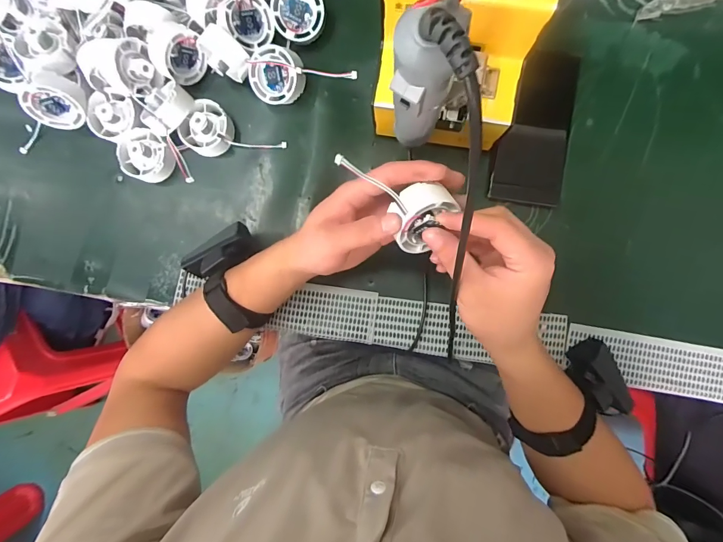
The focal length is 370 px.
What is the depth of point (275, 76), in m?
0.384
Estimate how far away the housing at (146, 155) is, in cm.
41.1
